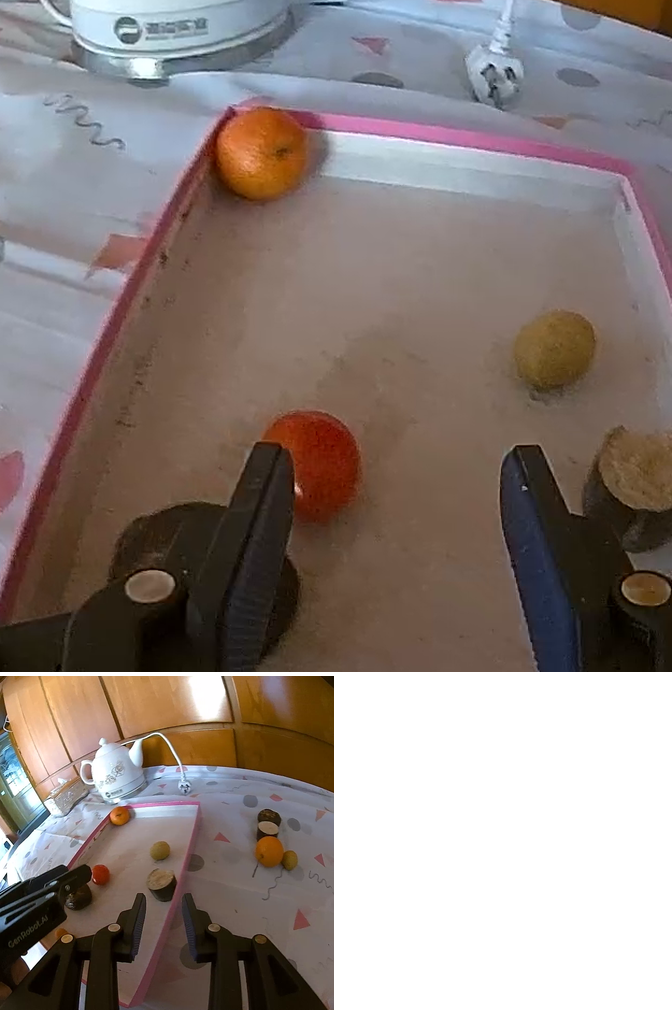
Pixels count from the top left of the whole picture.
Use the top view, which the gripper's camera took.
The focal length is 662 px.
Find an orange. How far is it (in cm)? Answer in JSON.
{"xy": [263, 154], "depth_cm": 25.9}
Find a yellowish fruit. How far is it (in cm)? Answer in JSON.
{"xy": [555, 353], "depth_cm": 21.4}
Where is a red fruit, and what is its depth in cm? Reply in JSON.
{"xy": [322, 462], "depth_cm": 17.1}
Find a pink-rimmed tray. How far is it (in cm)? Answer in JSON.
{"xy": [668, 289], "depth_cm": 23.3}
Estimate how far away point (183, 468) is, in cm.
18.7
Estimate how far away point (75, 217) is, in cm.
26.5
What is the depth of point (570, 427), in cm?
21.5
